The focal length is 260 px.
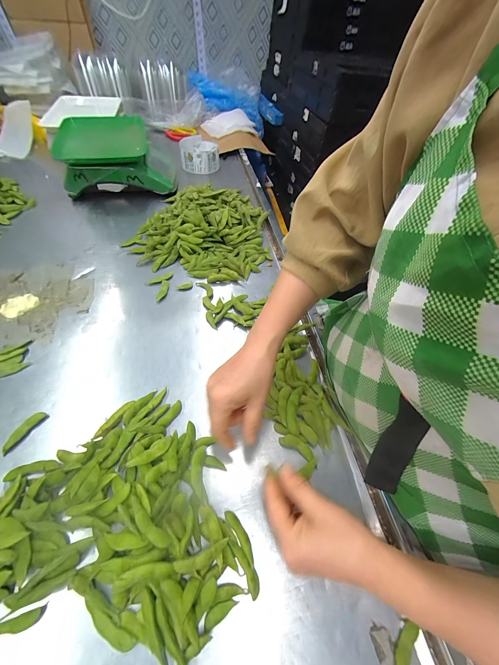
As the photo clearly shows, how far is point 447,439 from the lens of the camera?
172 millimetres

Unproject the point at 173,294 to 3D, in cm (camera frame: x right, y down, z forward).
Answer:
(-15.7, -7.9, 52.5)

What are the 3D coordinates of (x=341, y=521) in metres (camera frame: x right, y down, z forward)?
(0.085, 0.174, 0.236)

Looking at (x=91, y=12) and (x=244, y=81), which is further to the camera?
(x=244, y=81)

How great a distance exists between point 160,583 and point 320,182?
18.30 inches

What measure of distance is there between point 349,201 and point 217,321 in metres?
0.288

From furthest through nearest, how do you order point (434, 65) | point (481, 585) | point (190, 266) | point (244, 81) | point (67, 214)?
point (244, 81)
point (67, 214)
point (190, 266)
point (481, 585)
point (434, 65)

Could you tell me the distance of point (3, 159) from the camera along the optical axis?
789mm

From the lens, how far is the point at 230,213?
622 millimetres

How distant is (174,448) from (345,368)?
0.240 meters

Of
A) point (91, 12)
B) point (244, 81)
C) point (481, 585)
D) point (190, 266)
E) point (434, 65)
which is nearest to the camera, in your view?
point (434, 65)

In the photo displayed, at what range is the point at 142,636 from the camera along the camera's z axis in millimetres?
247

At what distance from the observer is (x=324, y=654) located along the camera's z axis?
0.832 ft

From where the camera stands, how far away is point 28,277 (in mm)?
524

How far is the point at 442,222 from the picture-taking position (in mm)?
145

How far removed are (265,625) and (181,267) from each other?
1.885 ft

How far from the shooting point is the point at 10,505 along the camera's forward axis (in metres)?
0.290

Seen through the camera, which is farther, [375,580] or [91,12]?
[91,12]

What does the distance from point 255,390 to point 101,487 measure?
21.7 centimetres

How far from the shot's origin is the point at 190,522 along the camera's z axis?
292 millimetres

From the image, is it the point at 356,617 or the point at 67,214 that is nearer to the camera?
the point at 356,617

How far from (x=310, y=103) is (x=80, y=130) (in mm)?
714

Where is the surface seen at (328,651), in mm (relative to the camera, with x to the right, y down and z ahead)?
(79, 319, 255)
